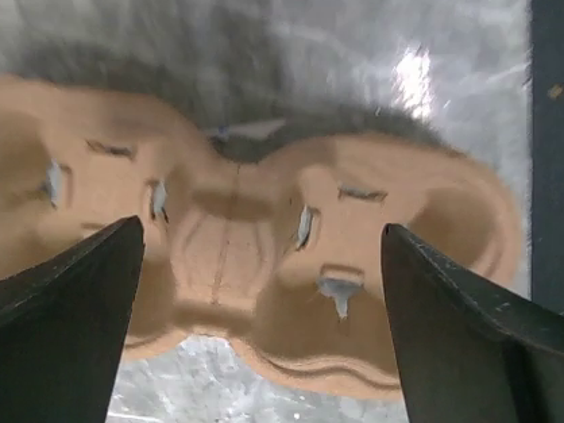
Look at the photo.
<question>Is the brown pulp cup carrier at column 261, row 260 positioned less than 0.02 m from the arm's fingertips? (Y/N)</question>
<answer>N</answer>
